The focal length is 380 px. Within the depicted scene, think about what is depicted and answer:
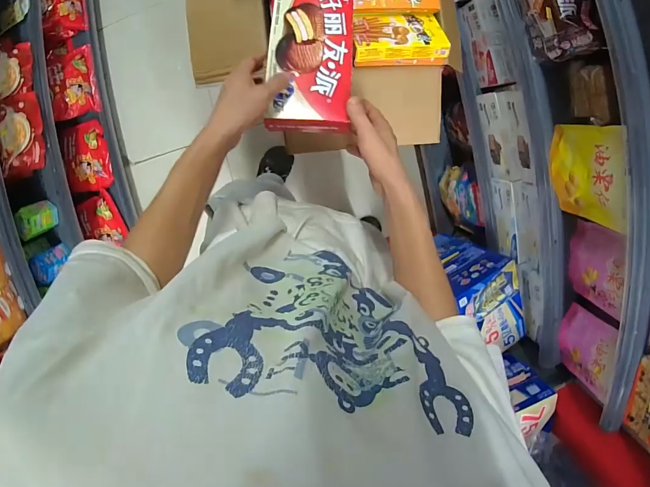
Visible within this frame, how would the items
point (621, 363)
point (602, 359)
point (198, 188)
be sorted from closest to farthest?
point (198, 188), point (621, 363), point (602, 359)

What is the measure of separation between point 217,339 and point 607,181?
2.196ft

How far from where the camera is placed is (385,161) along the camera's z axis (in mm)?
444

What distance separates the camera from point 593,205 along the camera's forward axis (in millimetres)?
592

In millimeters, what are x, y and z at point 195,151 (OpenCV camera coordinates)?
(-142, -99, 389)

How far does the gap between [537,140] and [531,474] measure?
2.229ft

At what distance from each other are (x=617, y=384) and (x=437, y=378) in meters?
0.61

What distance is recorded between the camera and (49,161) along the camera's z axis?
2.901 feet

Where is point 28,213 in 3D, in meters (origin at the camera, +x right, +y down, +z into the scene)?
(-0.794, -0.067, 0.785)

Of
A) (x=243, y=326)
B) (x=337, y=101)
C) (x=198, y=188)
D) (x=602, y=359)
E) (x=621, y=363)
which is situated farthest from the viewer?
(x=602, y=359)

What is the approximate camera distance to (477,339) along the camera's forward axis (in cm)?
38.7

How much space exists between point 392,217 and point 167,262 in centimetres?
26.6

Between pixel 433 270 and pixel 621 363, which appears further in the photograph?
pixel 621 363

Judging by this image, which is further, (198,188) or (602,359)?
(602,359)

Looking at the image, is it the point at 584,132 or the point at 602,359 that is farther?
the point at 602,359

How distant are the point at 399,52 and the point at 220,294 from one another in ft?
1.55

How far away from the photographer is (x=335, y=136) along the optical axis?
59.3 centimetres

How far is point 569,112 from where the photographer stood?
661 mm

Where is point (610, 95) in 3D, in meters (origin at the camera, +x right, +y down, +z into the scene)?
(0.564, -0.282, 0.547)

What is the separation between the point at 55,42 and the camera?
3.251 feet

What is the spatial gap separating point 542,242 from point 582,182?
0.23 meters

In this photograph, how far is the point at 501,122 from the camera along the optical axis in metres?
0.85

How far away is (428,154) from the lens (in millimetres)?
1277
